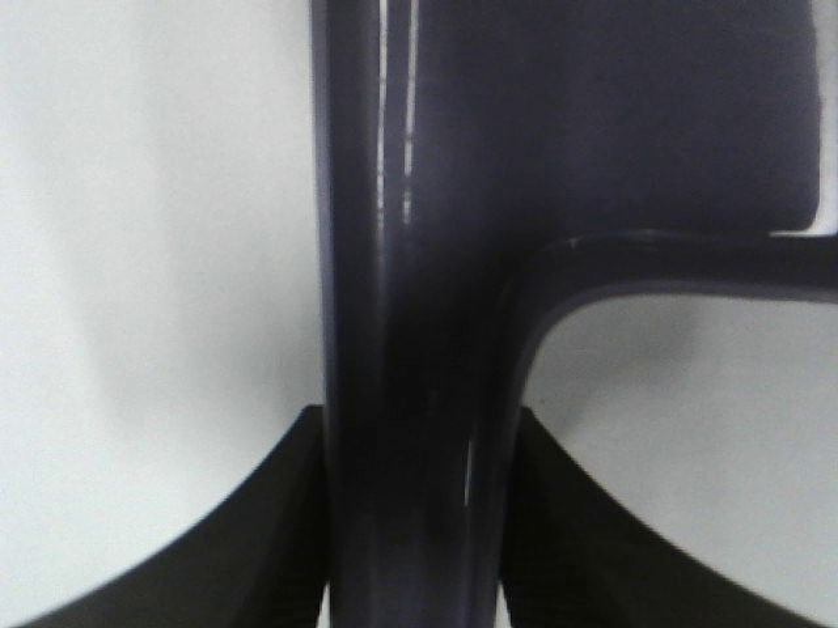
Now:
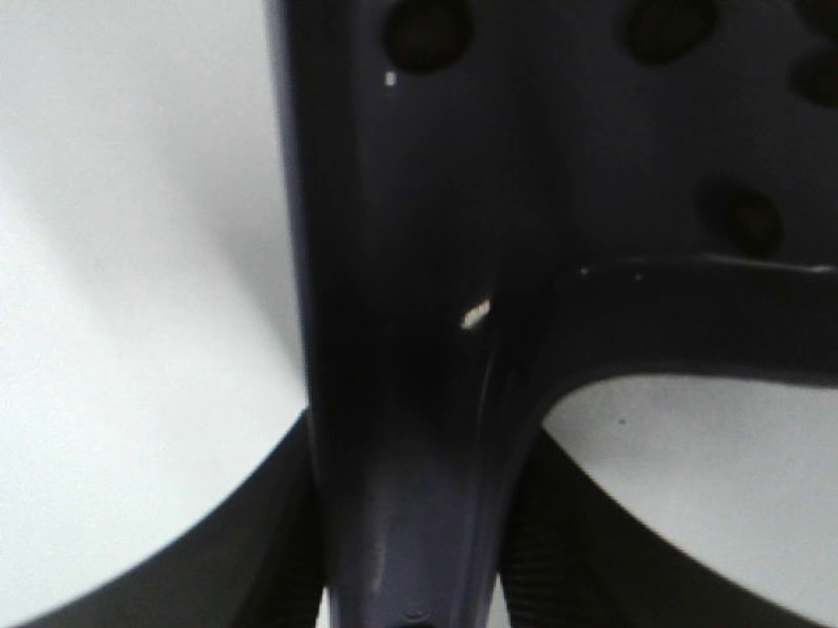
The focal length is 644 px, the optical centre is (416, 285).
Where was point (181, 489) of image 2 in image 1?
[157, 524]
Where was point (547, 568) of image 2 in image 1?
on the gripper
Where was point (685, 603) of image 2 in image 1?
on the gripper
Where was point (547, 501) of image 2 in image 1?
on the gripper
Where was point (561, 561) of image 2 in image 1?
on the gripper
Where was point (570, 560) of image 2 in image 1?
on the gripper
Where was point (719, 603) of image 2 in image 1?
on the gripper
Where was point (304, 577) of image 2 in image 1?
on the gripper
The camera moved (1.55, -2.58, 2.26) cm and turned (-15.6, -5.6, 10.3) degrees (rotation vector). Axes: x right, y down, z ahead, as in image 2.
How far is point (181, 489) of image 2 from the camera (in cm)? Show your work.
In image 1: (157, 524)
Lens distortion: small
Corrected for the turn = (157, 524) rotated by (15.6, 5.6, -10.3) degrees = (269, 368)
Shift in y = 368 - 489 = -121 px
Pixels from centre = 368 - 285 = 83 px
Depth = (focal length · move down - pixels from centre · move ahead) / shift = (644 · (-2.58) - 83 · 2.26) / (-121) = (-1661.52 - 187.58) / (-121) = -1849.1 / (-121) = 15.3 cm
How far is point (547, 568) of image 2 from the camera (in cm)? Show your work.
In image 1: it moves with the camera, so can't triangulate
Depth by eye ≈ 8.4 cm
